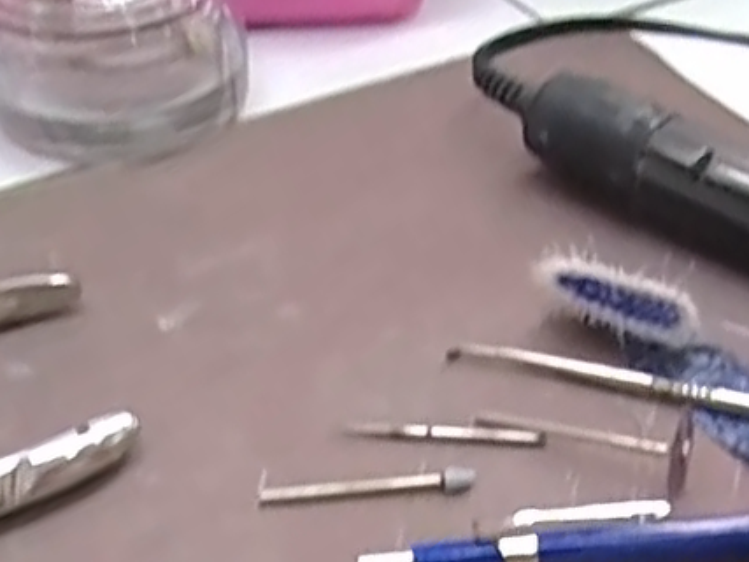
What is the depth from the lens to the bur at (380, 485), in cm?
21.1
